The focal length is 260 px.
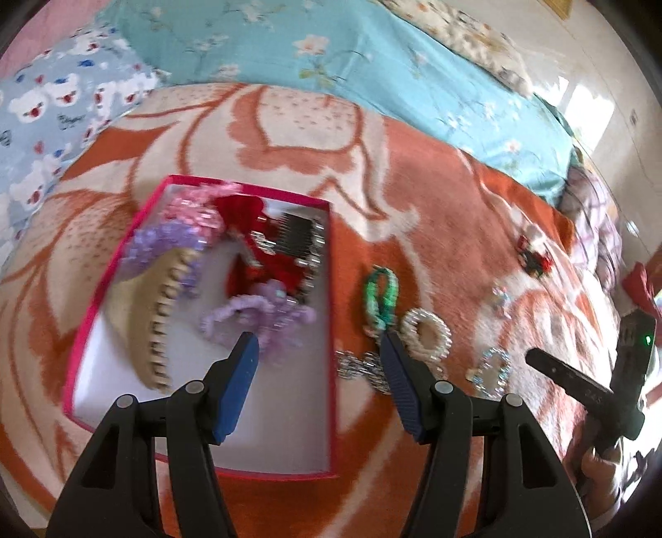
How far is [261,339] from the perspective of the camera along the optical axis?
0.192m

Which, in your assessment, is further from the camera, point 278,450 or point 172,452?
point 278,450

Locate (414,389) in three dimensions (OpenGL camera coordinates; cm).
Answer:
(3.3, -4.0, -7.6)

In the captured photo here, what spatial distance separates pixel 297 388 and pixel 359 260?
17.5 cm

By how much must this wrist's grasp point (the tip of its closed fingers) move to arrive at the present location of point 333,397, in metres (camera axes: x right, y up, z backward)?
(0.012, -0.059, -0.043)

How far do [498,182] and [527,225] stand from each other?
0.155 metres

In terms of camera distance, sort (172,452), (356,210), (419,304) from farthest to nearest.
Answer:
(356,210), (419,304), (172,452)

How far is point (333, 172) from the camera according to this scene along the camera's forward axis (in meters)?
0.386

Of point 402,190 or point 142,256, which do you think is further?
point 402,190

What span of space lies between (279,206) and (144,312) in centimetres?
19.7

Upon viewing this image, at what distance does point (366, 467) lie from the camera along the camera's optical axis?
0.554ft

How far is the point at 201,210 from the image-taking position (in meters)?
0.234

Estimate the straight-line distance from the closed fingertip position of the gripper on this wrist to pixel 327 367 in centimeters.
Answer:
7.8

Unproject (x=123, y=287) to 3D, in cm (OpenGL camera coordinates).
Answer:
(-15.3, -1.3, -15.8)

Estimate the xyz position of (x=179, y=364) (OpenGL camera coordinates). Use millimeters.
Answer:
(-112, -76, -175)

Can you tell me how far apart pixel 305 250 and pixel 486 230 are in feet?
1.138

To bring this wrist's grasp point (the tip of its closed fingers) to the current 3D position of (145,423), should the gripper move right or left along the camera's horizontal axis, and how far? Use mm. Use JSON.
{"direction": "left", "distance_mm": 57}

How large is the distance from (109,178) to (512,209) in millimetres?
815

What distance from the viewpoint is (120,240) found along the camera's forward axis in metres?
0.222

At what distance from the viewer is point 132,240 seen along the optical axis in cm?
19.5

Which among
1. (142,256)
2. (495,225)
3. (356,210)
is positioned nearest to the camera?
(142,256)

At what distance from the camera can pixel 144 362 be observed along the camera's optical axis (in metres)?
0.147

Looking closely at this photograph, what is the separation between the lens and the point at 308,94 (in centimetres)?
41.0

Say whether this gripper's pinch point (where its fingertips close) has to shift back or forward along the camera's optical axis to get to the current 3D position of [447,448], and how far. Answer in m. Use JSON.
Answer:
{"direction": "back", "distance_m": 0.082}

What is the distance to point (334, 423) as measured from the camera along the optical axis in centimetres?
16.0

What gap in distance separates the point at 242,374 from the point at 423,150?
53.8cm

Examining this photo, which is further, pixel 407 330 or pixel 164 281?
pixel 407 330
